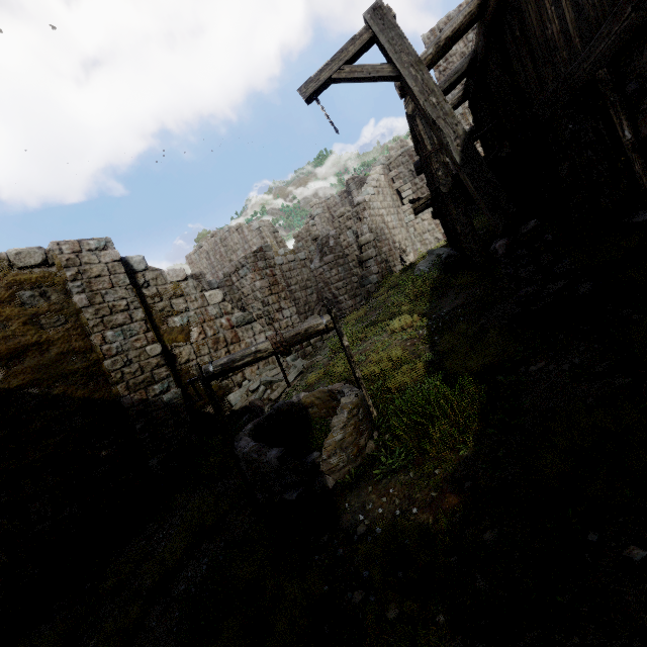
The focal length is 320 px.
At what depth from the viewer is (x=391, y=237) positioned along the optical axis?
21.0m

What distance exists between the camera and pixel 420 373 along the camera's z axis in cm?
509

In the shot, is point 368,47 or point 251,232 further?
point 251,232

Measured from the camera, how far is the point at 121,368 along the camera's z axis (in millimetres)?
7926

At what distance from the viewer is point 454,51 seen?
18188mm

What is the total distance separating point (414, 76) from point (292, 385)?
786 cm

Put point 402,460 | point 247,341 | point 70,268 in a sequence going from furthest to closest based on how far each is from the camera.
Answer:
point 247,341
point 70,268
point 402,460

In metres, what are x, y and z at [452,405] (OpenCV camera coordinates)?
(1.46, 0.93, 3.66)

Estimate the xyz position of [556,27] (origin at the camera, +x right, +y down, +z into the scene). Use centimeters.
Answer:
(376, -478, 523)

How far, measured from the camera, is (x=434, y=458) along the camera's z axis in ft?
11.1

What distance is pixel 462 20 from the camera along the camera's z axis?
7238 mm

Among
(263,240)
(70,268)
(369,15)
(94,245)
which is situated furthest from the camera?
(263,240)

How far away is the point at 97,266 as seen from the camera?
8102mm

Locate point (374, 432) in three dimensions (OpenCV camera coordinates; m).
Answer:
(0.72, 1.54, 4.57)

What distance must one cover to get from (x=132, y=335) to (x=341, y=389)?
6.10 meters

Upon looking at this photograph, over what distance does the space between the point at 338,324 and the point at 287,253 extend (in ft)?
67.2

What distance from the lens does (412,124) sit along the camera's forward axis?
8.18m

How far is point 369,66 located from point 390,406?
16.0 ft

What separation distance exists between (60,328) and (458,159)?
8.87 metres

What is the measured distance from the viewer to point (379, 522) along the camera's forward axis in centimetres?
292

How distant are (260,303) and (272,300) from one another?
18.1 inches

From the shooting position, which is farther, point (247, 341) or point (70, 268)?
point (247, 341)

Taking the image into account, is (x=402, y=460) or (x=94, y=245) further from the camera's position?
(x=94, y=245)
